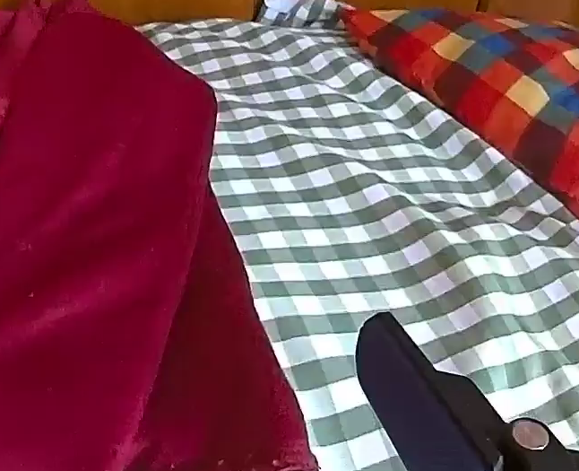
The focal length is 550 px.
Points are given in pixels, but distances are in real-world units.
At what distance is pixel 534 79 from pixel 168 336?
41.7 centimetres

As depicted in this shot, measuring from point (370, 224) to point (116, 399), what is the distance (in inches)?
8.67

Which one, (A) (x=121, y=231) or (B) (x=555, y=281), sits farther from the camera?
(B) (x=555, y=281)

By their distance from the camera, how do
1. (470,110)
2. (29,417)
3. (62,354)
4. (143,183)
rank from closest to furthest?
(29,417) → (62,354) → (143,183) → (470,110)

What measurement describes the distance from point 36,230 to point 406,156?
0.984 feet

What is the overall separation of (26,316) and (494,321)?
0.810 feet

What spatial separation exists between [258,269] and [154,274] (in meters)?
0.070

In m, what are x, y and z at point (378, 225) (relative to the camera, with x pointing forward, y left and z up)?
(0.370, -0.060, 0.006)

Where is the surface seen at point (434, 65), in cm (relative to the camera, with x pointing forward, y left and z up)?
(51.0, -14.6, 15.6)

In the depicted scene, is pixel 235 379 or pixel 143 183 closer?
pixel 235 379

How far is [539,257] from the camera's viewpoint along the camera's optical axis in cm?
35.9

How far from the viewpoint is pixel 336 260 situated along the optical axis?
1.106 feet

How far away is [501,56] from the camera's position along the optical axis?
50.2 cm

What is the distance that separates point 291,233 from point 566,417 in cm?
20.4

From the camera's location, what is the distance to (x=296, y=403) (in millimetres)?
223

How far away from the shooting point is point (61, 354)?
0.667 feet

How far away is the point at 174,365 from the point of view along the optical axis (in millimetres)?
227

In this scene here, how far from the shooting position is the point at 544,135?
42.4 centimetres

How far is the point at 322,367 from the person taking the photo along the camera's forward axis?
0.265m

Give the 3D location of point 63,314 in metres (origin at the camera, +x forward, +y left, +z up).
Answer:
(0.219, 0.093, -0.035)

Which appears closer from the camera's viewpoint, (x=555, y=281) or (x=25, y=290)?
(x=25, y=290)

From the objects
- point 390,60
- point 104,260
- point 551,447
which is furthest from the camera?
point 390,60

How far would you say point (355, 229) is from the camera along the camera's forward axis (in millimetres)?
364
